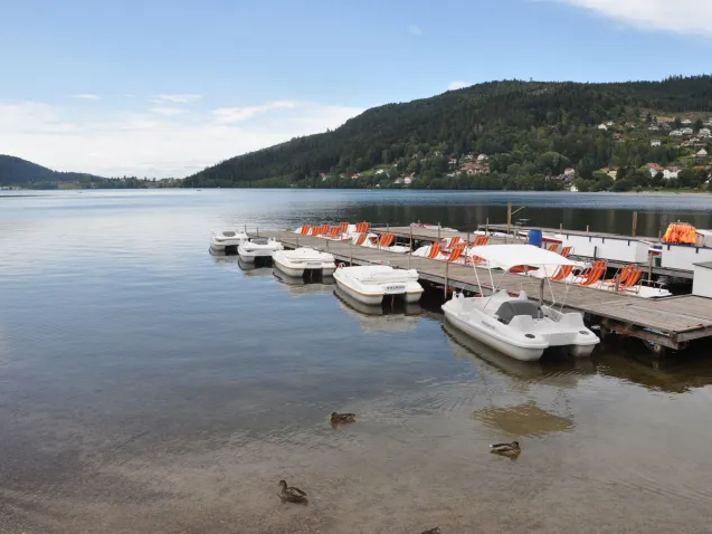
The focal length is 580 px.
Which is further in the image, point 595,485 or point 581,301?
point 581,301

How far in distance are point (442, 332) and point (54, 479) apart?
43.8 feet

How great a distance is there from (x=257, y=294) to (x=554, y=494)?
20.0m

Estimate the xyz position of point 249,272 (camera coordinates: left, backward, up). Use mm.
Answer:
(6399, -34808, -305)

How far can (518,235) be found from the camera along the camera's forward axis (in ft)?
139

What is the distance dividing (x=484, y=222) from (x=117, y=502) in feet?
230

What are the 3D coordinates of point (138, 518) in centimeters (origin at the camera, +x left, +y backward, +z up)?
(328, -868, -379)

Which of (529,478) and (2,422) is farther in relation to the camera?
(2,422)

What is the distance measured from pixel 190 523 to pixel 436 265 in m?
21.8

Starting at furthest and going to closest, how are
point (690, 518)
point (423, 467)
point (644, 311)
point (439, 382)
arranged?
point (644, 311), point (439, 382), point (423, 467), point (690, 518)

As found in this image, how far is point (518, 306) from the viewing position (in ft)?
57.2

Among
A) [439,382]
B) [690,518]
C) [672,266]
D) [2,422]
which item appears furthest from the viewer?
[672,266]

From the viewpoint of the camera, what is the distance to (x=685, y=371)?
51.4 feet

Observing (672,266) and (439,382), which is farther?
(672,266)

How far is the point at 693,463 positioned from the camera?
34.4 ft

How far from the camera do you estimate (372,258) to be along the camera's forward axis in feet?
104

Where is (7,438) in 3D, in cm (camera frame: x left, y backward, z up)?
(706, -1165, -348)

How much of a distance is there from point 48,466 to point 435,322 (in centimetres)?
1446

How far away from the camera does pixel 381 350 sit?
18056mm

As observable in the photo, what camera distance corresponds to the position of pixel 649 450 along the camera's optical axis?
11.0 m

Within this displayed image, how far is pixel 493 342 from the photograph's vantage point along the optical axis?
17373mm

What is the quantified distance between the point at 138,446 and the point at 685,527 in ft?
31.1

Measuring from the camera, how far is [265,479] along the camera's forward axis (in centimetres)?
985
